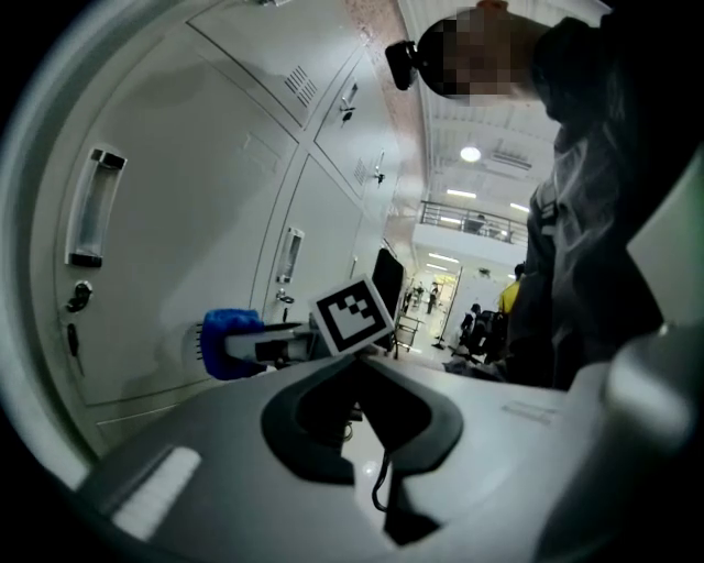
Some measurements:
[request] From the camera's viewpoint, is pixel 240,236 closer in than pixel 226,179?
[1] Yes
[2] No
[reply] 2
[request] What depth would a depth sensor at the camera report for pixel 274,218?
[1] 24.8 cm
[2] 11.4 cm
[reply] 1
[request] Give the depth of pixel 452,153 relative to the camera.
[1] 1368.2 cm
[2] 318.0 cm
[3] 153.3 cm
[4] 659.6 cm
[reply] 2
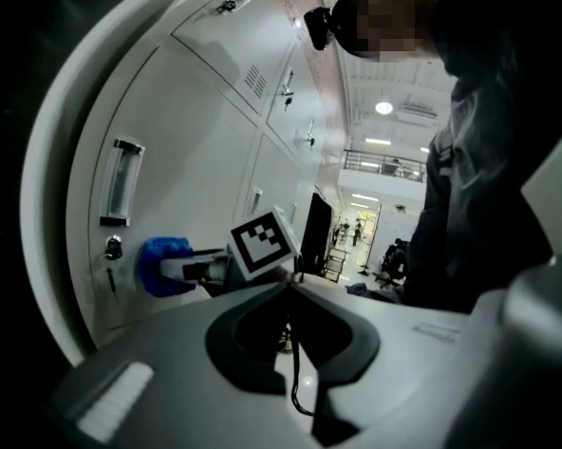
[request] From the camera's viewpoint, is pixel 264,261 closer in than pixel 219,100?
[1] No
[2] Yes
[reply] 2
[request] What depth would a depth sensor at the camera report for pixel 181,255?
[1] 29.9 cm
[2] 18.2 cm
[reply] 2
[request] Give the depth of pixel 396,192 relative to the camera.
[1] 173.6 cm
[2] 636.9 cm
[3] 332.5 cm
[reply] 3
